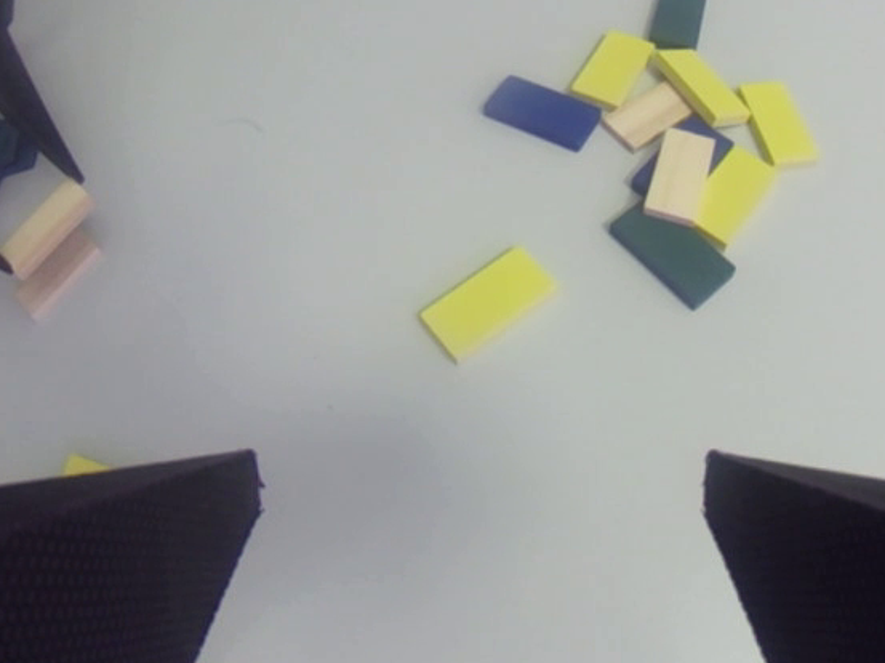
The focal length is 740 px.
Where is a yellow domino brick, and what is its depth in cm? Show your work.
Pixel: (500, 292)
Endpoints: (437, 339), (538, 263)
Size in pixels = sqrt((538 - 437)**2 + (339 - 263)**2) = 126 px
Real size ~ 4.2 cm
Distance = focal length * real size / size in pixels = 740 * 4.2 / 126 = 24.7 cm
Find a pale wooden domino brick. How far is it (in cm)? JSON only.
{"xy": [685, 148], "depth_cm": 26.0}
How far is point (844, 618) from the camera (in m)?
0.072
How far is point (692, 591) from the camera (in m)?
0.194
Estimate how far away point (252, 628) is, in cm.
19.5
